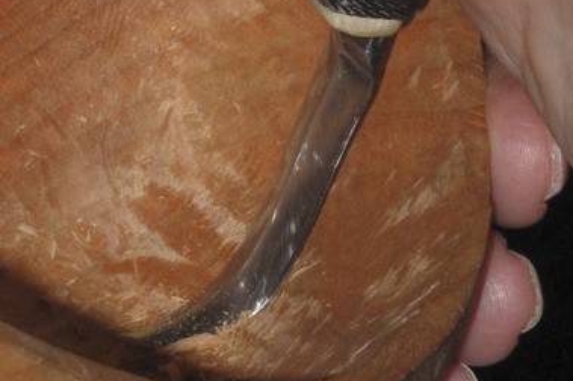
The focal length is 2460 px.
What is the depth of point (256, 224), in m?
0.28
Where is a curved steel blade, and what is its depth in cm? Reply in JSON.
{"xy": [289, 189], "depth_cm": 27.9}
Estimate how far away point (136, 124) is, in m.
0.29
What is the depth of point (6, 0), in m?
0.28
